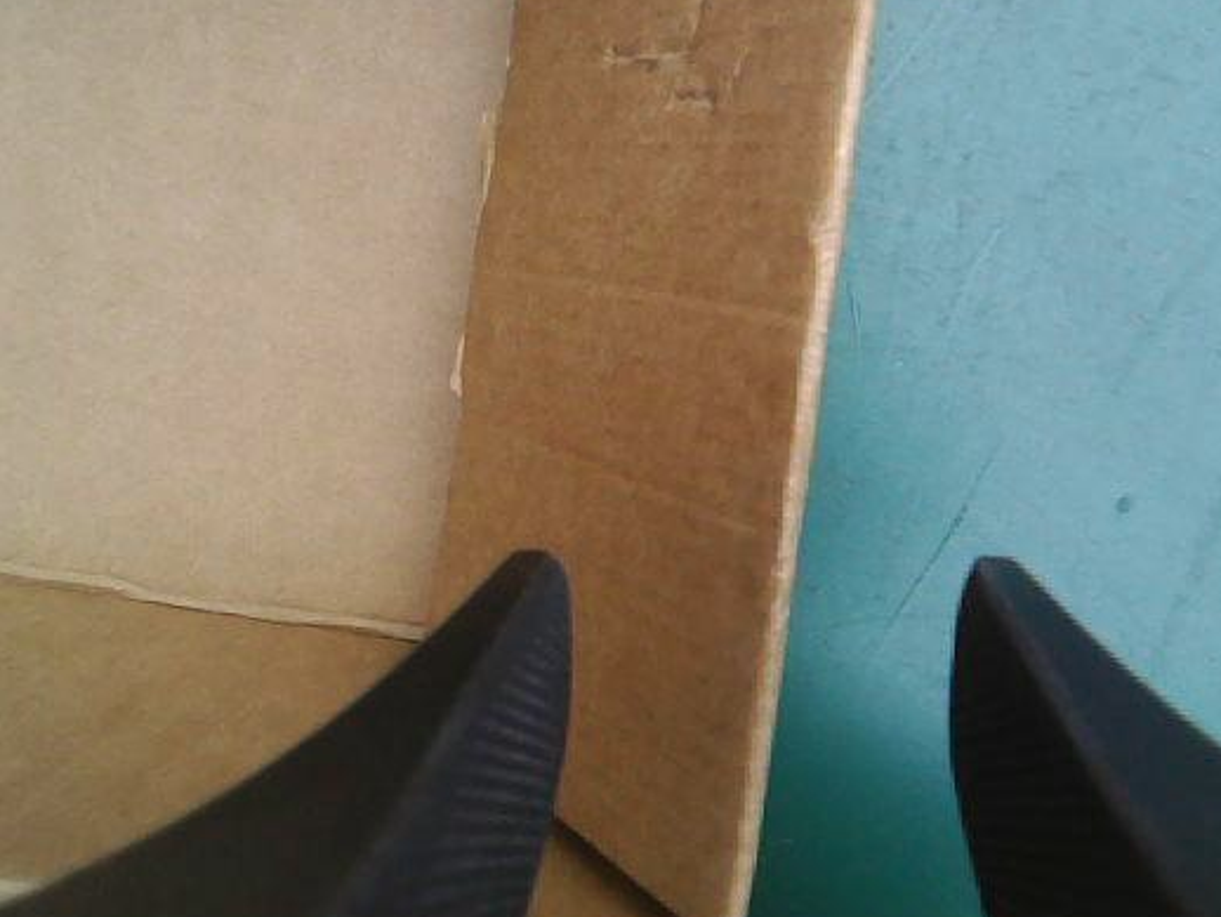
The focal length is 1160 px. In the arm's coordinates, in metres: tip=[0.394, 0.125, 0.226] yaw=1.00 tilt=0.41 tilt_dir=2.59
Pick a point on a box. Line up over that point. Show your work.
Box: at (258, 156)
Going straight down, the gripper lands at: (757, 503)
Gap right in the picture ≈ -0.113 m
Gap up in the picture ≈ 0.075 m
Picture right, in the arm's axes = (cos(yaw), sin(yaw)) = (cos(1.00), sin(1.00)) = (0.540, 0.841)
Picture up, in the arm's axes = (-sin(yaw), cos(yaw)) = (-0.841, 0.540)
Move = gap right * picture right + gap up * picture up = -0.113 * (0.540, 0.841) + 0.075 * (-0.841, 0.540) = (-0.124, -0.055) m
Target = tip + move = (0.394, 0.125) + (-0.124, -0.055) = (0.270, 0.070) m
Distance to move = sqrt((-0.124)^2 + (-0.055)^2) = 0.136 m
Lined up before moving (within 0.02 m)? 0.136 >= 0.02, so no
